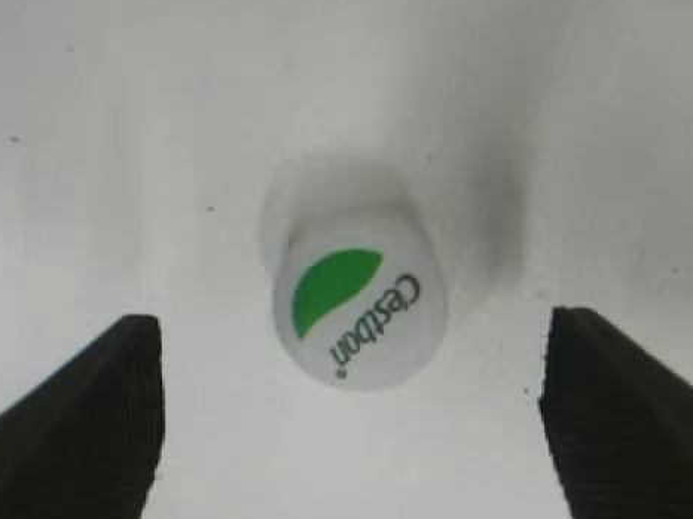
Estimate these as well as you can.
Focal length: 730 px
Which object, the spot at (78, 314) or the spot at (198, 12), has more distance to the camera?
Answer: the spot at (78, 314)
What's the depth of the freestanding cap at (359, 308) in this frame? A rough figure will do. Don't use digits.
Answer: twelve centimetres
How far does the spot at (507, 118) lie from the point of view of this shot? A rough figure will do. Don't use digits.
Answer: twelve centimetres
If I'm looking through this camera, how far away is the spot at (610, 72)? A rough figure will do. Don't use digits.
Answer: twelve centimetres
Range to the spot at (36, 20)? A rough figure will do. Don't use digits.
Answer: thirteen centimetres
